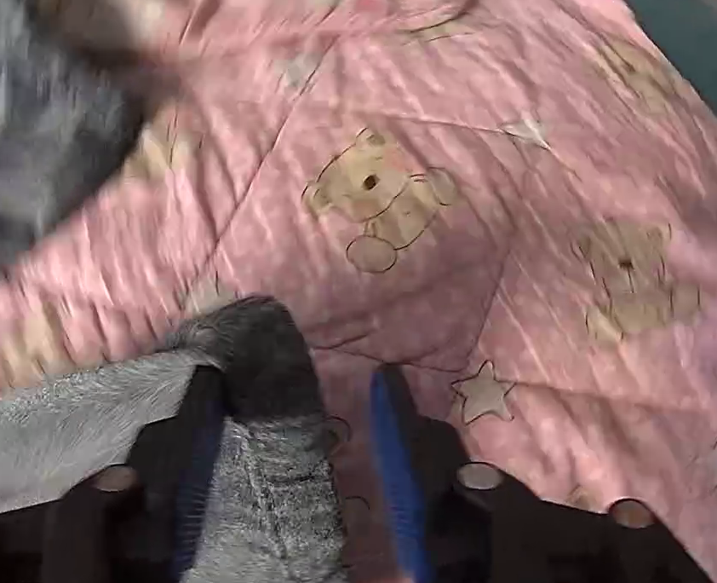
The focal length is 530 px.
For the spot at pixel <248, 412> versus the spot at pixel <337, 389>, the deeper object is the spot at pixel <337, 389>.
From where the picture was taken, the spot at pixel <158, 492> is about 74 millimeters away.
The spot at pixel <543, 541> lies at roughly 68 millimeters from the camera.
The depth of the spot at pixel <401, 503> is 86 millimeters.
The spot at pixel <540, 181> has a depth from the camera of 217 millimeters.
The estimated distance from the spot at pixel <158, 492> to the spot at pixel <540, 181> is 197 millimeters.
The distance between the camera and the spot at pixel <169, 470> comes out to 78 millimeters.
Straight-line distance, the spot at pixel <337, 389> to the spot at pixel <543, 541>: 128 millimeters.
